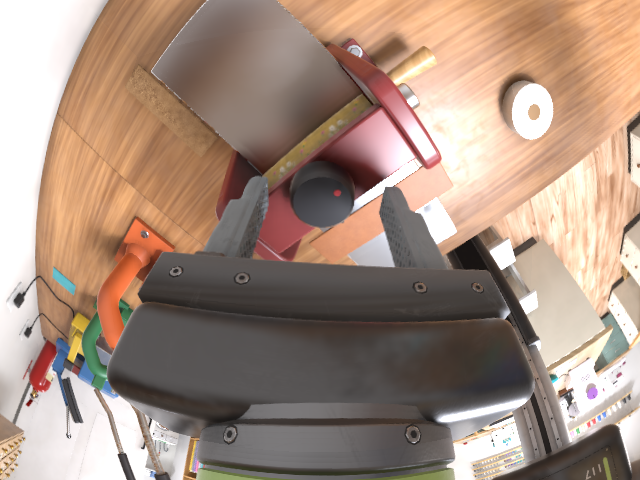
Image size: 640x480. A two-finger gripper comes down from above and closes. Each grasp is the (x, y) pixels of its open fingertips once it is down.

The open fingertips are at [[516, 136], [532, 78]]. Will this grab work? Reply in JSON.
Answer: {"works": true}

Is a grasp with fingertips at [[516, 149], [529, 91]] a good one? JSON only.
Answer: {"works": false, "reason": "finger_hits_object"}

